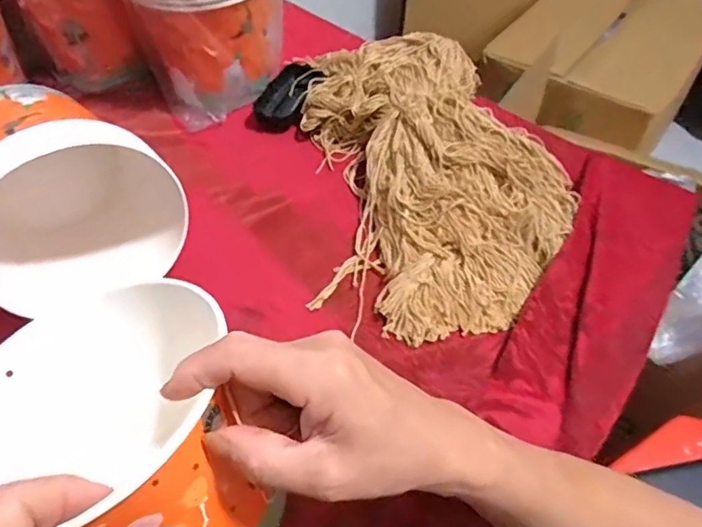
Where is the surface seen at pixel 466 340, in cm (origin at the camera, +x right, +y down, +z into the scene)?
(10.0, 6.6, 46.1)

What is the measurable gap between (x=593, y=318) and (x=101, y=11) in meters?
0.61

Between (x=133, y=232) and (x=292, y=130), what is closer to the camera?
(x=133, y=232)

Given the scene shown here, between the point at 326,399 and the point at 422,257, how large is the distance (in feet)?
0.91

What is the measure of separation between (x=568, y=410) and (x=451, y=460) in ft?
0.68

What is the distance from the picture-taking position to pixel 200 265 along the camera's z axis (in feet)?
1.65

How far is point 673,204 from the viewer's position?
0.54 metres

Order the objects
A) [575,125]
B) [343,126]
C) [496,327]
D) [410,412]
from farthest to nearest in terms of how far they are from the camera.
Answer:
[575,125] > [343,126] > [496,327] > [410,412]

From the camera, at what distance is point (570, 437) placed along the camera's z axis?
15.95 inches

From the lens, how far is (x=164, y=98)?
0.69m

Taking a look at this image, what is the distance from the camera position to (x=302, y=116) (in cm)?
64.2

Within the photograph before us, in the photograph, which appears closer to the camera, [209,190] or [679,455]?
[209,190]

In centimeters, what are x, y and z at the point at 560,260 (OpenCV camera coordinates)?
(18.9, -0.2, 48.7)

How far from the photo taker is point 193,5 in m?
0.57

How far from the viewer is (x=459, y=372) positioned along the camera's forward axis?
44.3 centimetres

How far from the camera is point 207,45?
0.61 m

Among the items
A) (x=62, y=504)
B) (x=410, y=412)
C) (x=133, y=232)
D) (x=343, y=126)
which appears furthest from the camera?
(x=343, y=126)

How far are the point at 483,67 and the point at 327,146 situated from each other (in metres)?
1.07

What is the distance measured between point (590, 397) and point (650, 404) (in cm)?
62.3

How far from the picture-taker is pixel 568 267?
1.594ft

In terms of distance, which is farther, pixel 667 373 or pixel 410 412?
pixel 667 373

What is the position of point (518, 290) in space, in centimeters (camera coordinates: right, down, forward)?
(14.8, 2.5, 47.6)

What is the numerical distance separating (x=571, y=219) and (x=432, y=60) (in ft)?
0.82
